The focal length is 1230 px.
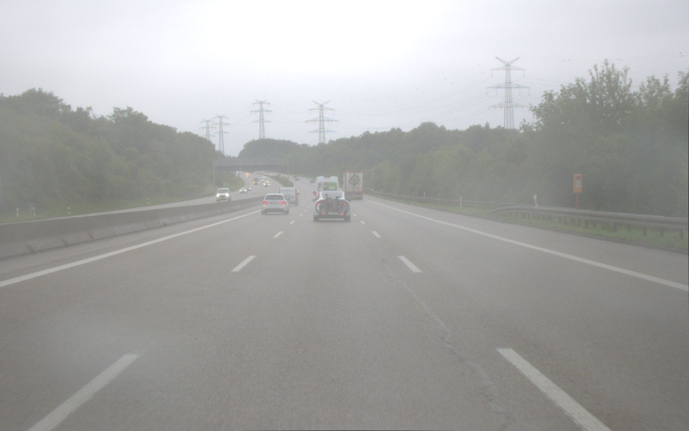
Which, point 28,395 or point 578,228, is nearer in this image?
point 28,395

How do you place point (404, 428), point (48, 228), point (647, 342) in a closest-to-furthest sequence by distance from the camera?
point (404, 428) < point (647, 342) < point (48, 228)

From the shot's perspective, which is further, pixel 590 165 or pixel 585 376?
pixel 590 165

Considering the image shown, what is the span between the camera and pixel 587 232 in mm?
43861

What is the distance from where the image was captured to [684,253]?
3090 cm

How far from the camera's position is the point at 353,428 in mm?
8070

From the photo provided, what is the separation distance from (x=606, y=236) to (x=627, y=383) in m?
31.6

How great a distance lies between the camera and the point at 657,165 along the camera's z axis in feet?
181

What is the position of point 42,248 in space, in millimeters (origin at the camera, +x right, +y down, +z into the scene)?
(-7622, 925, 31244)

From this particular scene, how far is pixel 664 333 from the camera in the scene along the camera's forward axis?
13.5 m

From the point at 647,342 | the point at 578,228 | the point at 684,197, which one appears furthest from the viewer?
the point at 684,197

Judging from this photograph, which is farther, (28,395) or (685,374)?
(685,374)

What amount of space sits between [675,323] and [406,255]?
15.6m

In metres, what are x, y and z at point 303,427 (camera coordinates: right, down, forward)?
(-0.25, 1.41, 8.06)

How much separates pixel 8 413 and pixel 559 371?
469 cm

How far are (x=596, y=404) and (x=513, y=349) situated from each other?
3.06 m

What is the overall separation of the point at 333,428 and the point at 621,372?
3592 mm

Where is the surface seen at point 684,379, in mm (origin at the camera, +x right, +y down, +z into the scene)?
(2879, 1407, 10349)

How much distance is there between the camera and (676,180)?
2057 inches

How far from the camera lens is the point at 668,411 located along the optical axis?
871cm

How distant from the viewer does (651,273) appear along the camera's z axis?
2313 centimetres

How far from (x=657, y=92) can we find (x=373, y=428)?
59.5 meters

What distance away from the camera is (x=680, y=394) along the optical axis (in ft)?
31.2
